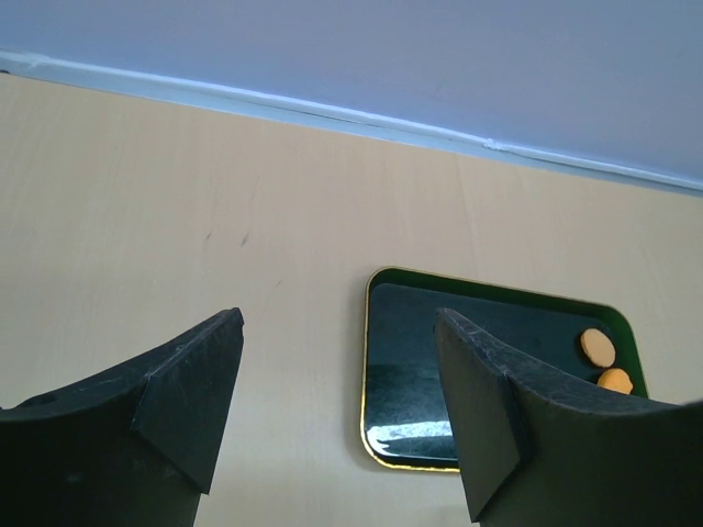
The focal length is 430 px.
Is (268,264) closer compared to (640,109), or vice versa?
(268,264)

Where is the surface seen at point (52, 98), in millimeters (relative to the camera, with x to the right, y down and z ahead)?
(-303, -172, 426)

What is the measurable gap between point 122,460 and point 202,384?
1.48 inches

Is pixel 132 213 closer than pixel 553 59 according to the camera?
Yes

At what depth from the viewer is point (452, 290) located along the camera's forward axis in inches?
17.88

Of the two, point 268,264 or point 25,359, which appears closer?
point 25,359

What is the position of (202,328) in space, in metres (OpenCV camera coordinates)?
(-0.043, 0.017, 0.121)

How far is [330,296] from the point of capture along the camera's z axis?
41.7 cm

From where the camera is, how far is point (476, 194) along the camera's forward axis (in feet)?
1.742

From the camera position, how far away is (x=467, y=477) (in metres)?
0.113

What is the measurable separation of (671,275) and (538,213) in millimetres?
205

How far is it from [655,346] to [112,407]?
1.948 feet

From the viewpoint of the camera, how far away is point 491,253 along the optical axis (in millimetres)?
498

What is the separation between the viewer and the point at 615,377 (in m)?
0.445

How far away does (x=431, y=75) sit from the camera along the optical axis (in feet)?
1.617

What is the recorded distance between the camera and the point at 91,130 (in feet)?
1.388

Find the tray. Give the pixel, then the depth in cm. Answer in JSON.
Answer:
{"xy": [412, 357], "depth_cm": 41.2}

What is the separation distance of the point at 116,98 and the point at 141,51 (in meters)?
0.058
